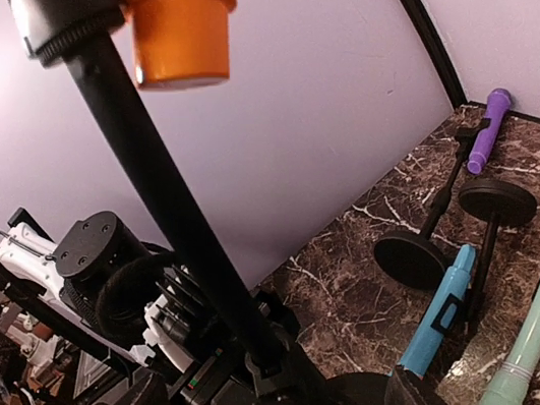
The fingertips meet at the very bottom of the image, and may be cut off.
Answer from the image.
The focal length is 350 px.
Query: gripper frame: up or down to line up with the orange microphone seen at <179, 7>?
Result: up
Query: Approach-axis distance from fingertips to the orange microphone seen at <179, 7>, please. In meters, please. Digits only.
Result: 0.019
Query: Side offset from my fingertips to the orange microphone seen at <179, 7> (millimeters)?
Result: left: 23
